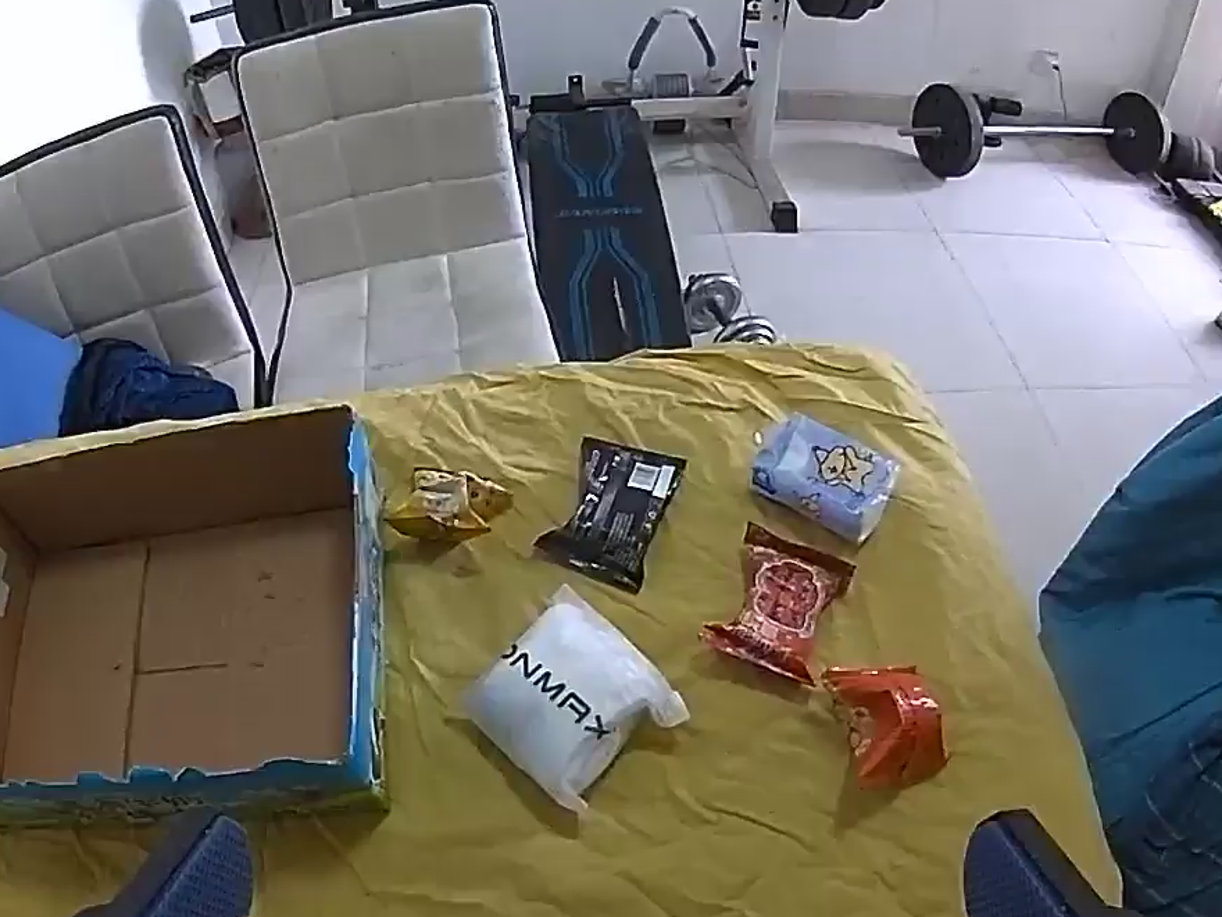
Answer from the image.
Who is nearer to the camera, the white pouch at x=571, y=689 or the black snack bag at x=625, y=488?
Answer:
The white pouch.
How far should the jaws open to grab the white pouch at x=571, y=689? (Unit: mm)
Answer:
105 mm.
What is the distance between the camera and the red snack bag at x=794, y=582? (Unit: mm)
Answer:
590 mm.
